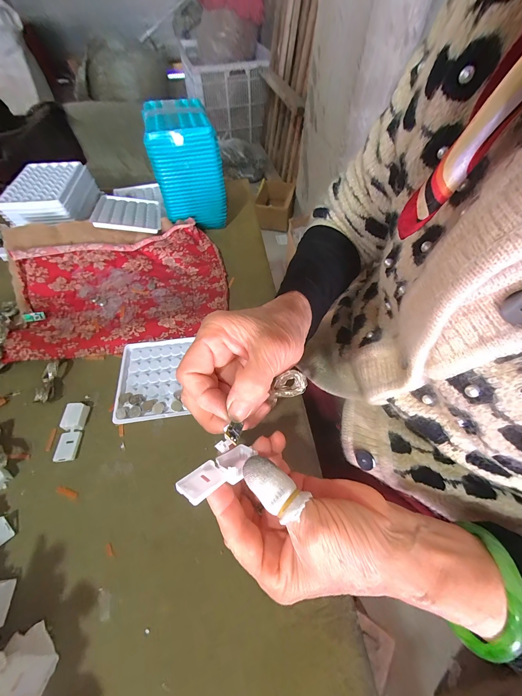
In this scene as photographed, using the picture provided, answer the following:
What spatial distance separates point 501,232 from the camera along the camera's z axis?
121mm

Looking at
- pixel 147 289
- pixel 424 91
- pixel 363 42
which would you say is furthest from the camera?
pixel 363 42

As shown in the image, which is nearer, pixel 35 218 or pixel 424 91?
pixel 424 91

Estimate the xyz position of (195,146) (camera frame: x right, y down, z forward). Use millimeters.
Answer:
(-88, -273, 358)

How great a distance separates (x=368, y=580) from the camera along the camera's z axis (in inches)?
5.73

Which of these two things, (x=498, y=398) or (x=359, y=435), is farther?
(x=359, y=435)

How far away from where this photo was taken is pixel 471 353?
161 millimetres

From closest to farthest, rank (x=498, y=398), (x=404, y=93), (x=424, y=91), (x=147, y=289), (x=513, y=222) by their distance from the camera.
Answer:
(x=513, y=222)
(x=498, y=398)
(x=424, y=91)
(x=404, y=93)
(x=147, y=289)

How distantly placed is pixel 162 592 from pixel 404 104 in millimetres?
438

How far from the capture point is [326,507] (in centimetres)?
16.1

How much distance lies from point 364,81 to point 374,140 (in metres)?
0.932

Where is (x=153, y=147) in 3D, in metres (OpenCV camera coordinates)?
(-0.139, -0.260, 0.341)

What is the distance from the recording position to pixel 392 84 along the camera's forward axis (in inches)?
33.91

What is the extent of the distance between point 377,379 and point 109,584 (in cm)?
27.0

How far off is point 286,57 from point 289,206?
0.732m

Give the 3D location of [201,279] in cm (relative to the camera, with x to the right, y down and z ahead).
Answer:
(-8.6, -9.8, 37.7)

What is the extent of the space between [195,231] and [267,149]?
1.820 metres

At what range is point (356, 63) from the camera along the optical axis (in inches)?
32.51

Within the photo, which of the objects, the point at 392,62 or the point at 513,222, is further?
the point at 392,62

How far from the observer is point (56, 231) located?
353mm

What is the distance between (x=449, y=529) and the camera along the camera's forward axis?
192 mm

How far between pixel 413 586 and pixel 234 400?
0.150 m

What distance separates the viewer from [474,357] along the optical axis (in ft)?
0.527
